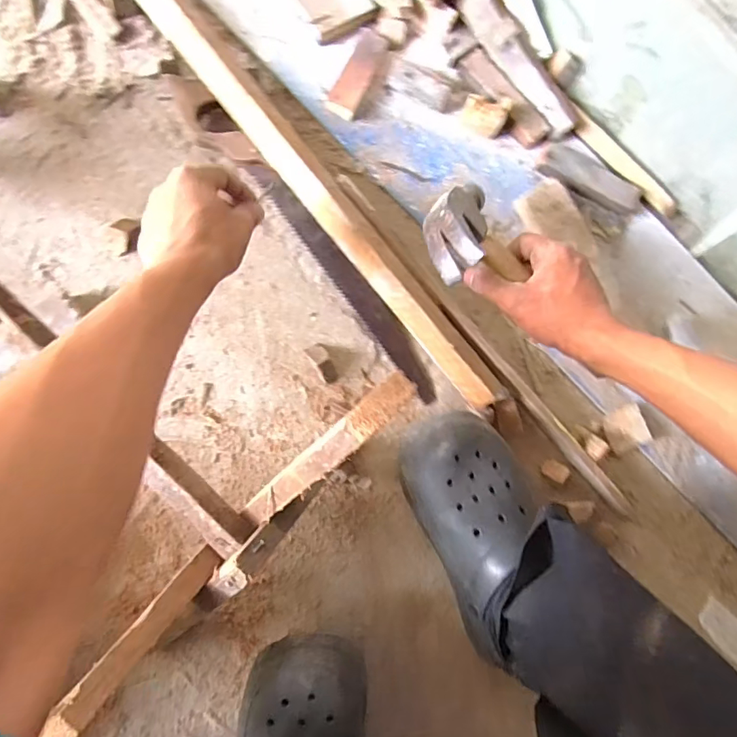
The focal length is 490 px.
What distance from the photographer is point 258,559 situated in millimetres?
375

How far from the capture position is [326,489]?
1.698 ft

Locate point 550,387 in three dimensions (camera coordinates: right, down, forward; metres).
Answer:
(0.212, 0.023, 0.573)

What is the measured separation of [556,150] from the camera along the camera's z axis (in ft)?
1.856

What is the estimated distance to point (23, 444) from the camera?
162 millimetres

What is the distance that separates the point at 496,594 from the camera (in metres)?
0.431

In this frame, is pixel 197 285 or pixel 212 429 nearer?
pixel 197 285

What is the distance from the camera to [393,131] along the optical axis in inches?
22.03

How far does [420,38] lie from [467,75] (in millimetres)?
70

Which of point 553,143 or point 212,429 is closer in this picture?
point 212,429

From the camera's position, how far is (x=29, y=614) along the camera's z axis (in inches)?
5.96

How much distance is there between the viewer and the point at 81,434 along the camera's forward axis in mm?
185

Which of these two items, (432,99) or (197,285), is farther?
(432,99)

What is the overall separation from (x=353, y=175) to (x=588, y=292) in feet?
0.974

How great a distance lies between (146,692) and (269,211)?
498 millimetres

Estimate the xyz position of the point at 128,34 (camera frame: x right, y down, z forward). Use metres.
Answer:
(-0.259, -0.361, 0.531)

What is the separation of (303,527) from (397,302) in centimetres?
25.5

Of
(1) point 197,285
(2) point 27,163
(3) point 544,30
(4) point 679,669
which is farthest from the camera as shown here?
(3) point 544,30

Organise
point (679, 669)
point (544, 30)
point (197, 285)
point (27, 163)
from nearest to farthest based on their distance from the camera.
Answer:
1. point (679, 669)
2. point (197, 285)
3. point (27, 163)
4. point (544, 30)

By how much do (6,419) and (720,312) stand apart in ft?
2.336

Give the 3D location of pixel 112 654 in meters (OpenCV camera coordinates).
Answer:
(-0.168, 0.188, 0.322)

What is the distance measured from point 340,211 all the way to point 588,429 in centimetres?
36.9

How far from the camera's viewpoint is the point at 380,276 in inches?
20.13
